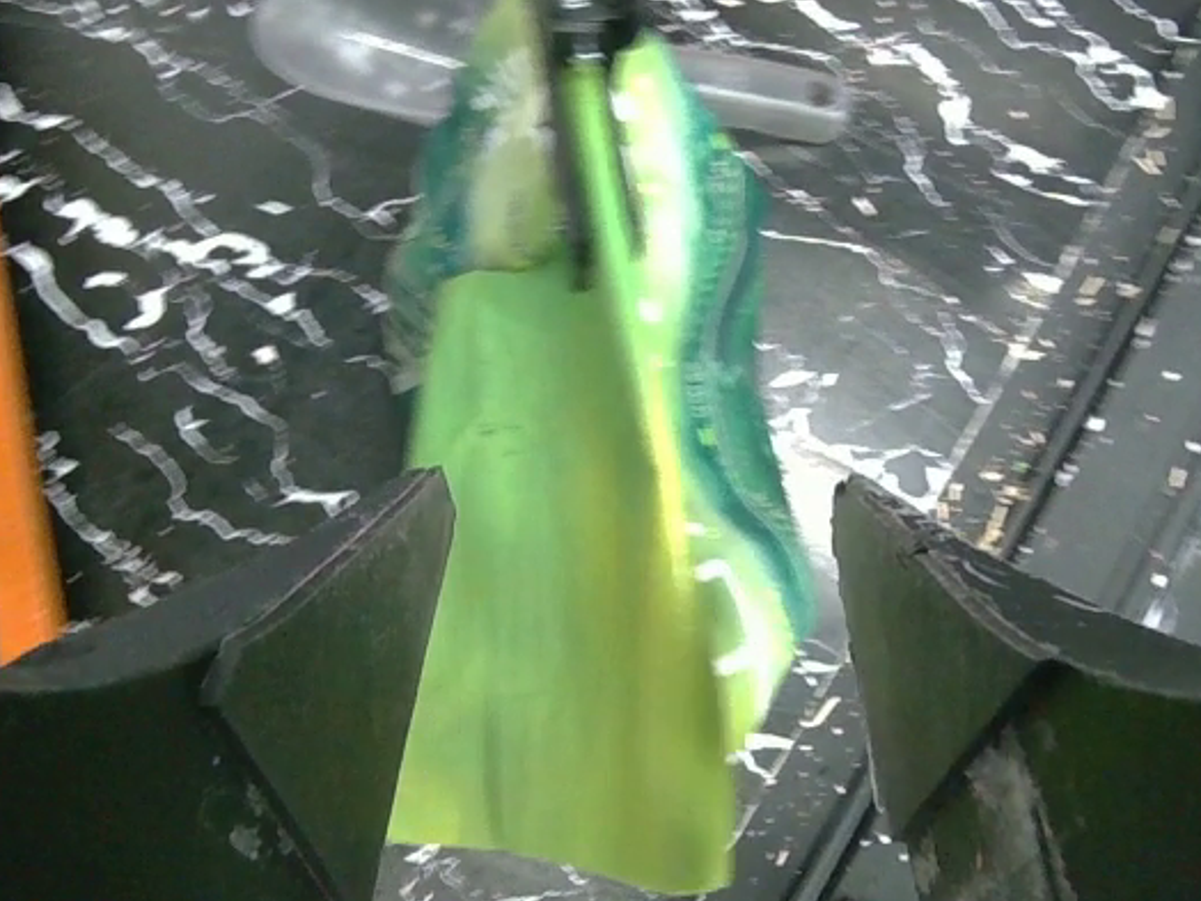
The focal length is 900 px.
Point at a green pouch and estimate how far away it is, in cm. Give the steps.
Pixel: (626, 608)
Edge pixels: (597, 67), (601, 871)
Size in the image = √((601 - 597)² + (871 - 67)²) = 804 px
Physical size ≈ 14.6 cm
Depth = focal length · physical size / size in the image = 900 · 14.6 / 804 = 16.3 cm
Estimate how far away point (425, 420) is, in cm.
20.6
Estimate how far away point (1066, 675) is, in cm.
7.0
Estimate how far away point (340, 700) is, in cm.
9.7
